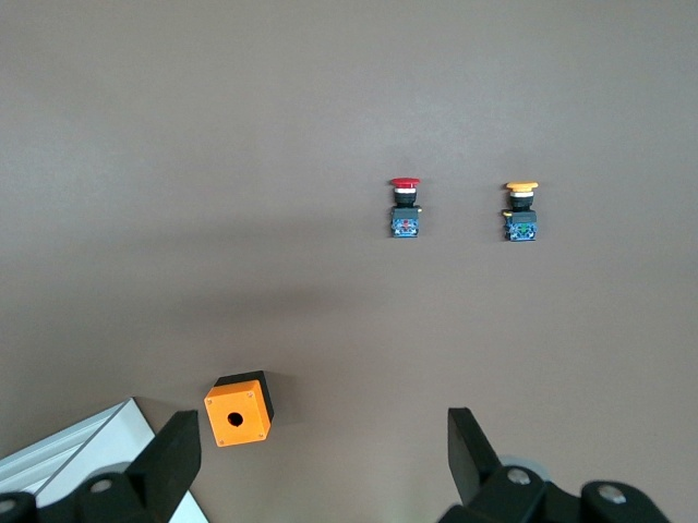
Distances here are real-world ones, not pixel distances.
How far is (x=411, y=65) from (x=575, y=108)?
0.221 metres

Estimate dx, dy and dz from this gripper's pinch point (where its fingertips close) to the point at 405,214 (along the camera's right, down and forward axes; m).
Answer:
(0.081, -0.124, 0.391)

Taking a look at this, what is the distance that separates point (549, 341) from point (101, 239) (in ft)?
2.179

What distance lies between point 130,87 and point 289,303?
1.183ft

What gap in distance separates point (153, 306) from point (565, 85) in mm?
645

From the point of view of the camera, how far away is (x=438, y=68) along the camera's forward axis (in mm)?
540

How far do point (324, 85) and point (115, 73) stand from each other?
278 millimetres

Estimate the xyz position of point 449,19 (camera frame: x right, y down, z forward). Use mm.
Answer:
(124, -308, 527)

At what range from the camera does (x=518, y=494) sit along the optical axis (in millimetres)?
97

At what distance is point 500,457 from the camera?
2.160 feet

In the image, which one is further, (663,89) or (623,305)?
(623,305)

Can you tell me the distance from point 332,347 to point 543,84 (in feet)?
1.505

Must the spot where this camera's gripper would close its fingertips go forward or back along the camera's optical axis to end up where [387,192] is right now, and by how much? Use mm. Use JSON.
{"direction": "forward", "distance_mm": 412}

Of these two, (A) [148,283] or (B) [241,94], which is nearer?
(B) [241,94]

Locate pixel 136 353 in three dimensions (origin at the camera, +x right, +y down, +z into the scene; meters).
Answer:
(-0.324, 0.137, 0.634)

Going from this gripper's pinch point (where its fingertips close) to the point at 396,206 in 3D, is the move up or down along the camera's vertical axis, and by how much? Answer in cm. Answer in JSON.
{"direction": "up", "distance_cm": 13.6}

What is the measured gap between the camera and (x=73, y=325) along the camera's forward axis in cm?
62.7

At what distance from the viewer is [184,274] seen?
60.7cm

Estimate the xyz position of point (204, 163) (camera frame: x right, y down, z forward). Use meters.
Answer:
(-0.201, -0.136, 0.575)

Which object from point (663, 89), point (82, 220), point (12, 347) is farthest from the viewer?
point (12, 347)

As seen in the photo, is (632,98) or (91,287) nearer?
(632,98)

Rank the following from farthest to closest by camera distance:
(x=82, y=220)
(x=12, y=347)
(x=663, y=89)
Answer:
(x=12, y=347) > (x=82, y=220) > (x=663, y=89)

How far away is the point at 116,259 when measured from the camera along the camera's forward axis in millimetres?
606

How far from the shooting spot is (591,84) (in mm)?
540

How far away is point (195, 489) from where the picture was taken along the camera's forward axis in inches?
26.83

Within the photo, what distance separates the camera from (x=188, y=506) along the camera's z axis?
66.4 centimetres

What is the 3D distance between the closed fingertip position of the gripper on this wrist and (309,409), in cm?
51.4
